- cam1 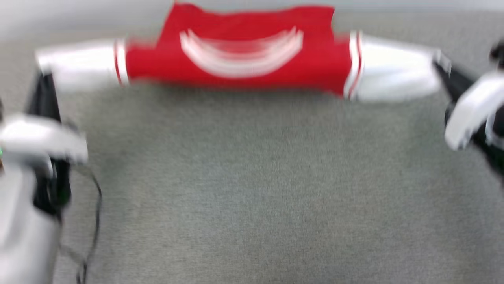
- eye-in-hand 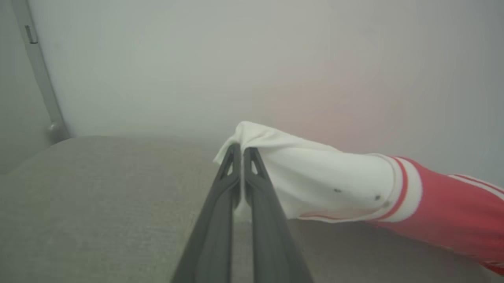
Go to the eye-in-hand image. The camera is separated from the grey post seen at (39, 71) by 16 in.
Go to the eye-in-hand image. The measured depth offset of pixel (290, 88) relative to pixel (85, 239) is 10 in.
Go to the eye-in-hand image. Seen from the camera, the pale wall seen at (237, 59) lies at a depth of 16 in.
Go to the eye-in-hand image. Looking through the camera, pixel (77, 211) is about 8 in away.
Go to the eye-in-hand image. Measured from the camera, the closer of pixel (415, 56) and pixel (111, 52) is pixel (415, 56).
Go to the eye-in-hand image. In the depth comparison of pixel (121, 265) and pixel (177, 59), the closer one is pixel (121, 265).
